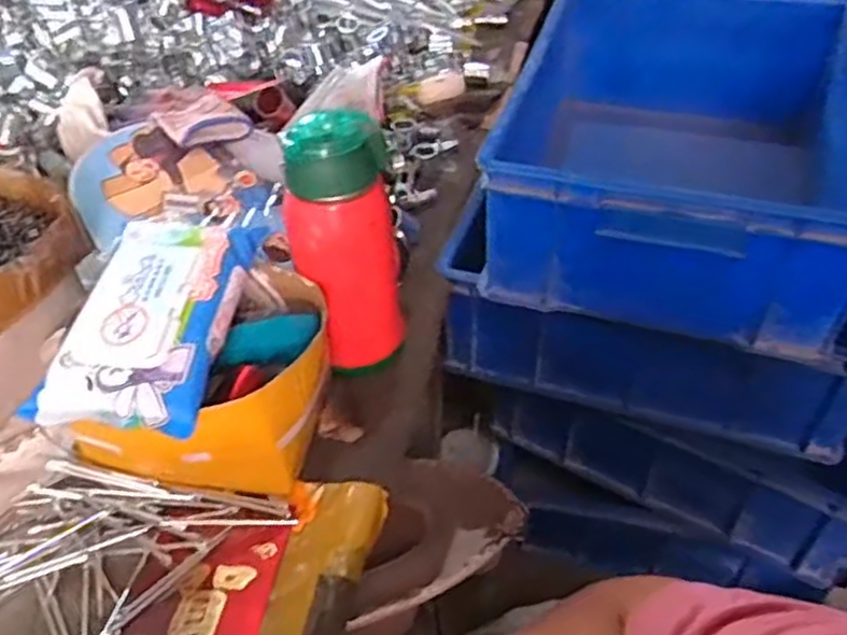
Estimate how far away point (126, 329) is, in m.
0.455
